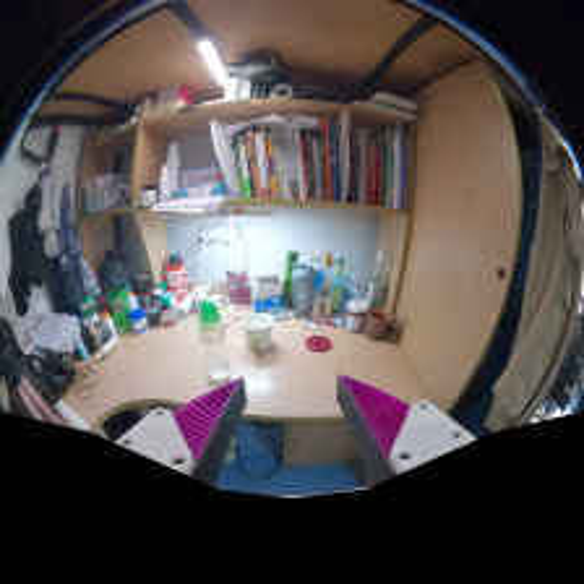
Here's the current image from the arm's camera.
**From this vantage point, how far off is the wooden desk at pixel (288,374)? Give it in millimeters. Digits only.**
632

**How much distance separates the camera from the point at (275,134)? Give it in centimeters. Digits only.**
62.0

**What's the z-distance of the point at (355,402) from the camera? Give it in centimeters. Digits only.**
11.4

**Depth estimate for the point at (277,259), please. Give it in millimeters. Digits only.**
1134

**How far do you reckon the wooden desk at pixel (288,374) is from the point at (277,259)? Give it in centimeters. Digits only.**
64.4

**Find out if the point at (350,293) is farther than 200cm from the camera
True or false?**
false

